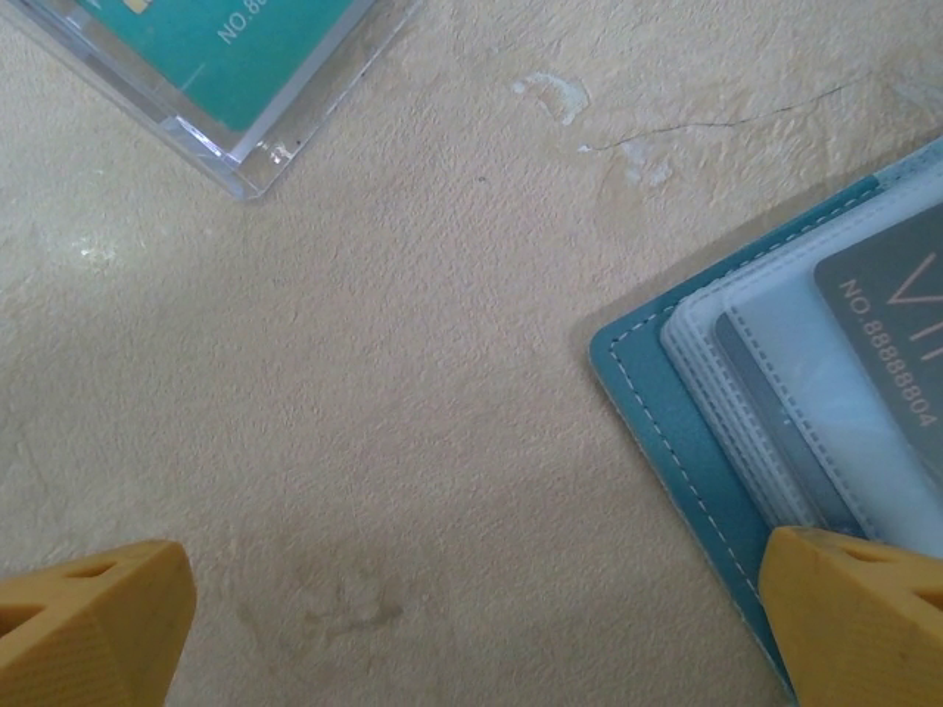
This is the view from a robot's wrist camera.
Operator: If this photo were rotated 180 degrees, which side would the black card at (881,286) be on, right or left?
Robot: Left
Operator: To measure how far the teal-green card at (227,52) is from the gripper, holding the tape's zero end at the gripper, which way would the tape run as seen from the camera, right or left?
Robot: Left
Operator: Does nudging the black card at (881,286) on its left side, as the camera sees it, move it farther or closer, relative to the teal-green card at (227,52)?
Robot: Farther
